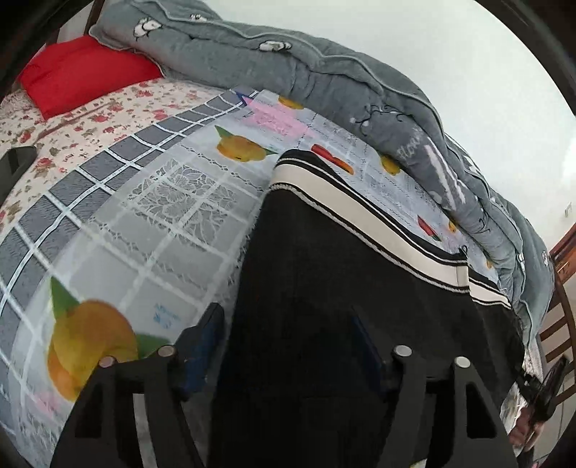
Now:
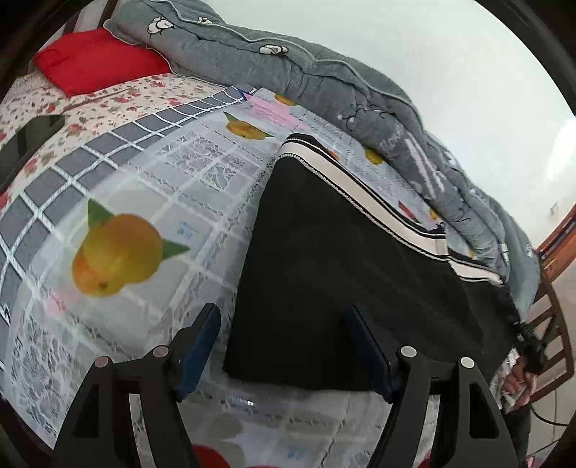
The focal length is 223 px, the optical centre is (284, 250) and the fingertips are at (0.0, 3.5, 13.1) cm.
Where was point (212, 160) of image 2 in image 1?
[197, 200]
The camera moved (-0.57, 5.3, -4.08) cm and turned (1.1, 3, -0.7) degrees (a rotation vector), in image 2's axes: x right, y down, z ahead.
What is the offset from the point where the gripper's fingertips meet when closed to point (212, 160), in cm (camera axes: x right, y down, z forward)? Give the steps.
In image 1: (197, 200)
Lens distortion: too large to triangulate
Depth by eye ≈ 20.3 cm
Right of the camera ≈ -7.2 cm
Down from the camera ≈ -9.0 cm
From the fingertips = (right, down, depth) - fingertips = (-7.2, -9.0, 20.3) - (0.0, 3.5, 13.1) = (-7.2, -12.5, 7.2) cm
Between the fingers? no
